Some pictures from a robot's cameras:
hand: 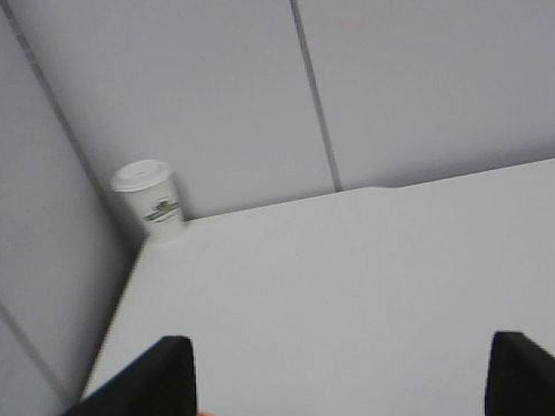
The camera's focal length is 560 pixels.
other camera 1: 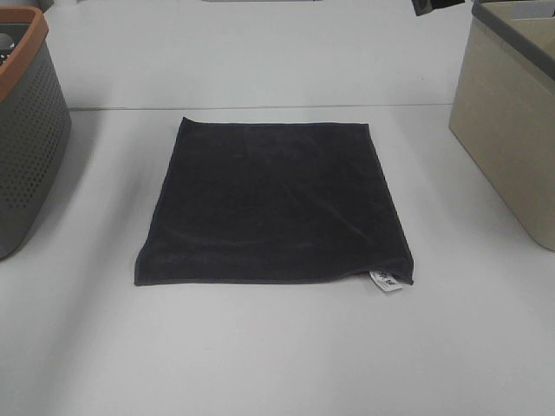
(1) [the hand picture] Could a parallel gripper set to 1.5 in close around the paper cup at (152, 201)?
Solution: no
